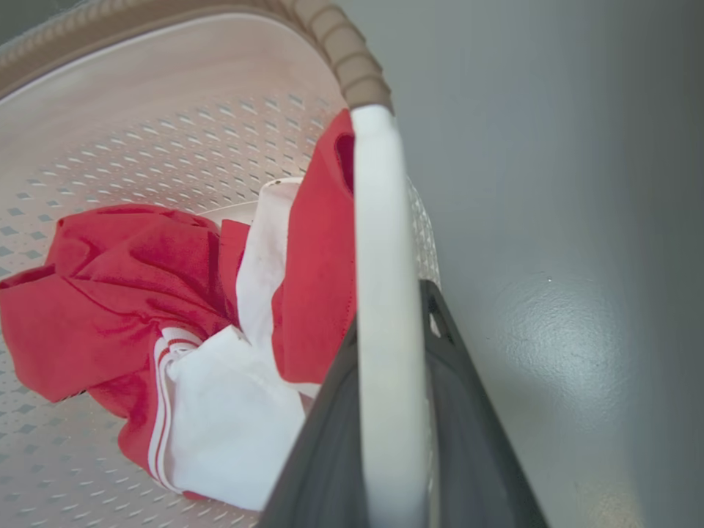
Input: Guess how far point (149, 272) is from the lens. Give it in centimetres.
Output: 19.8 cm.
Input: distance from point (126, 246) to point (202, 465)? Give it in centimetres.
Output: 12.0 cm.
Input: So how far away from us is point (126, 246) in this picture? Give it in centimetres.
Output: 20.0 cm.
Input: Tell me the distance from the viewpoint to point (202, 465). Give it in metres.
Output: 0.187 m.
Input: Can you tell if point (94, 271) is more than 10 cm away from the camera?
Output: Yes.
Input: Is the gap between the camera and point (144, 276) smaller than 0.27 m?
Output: Yes.
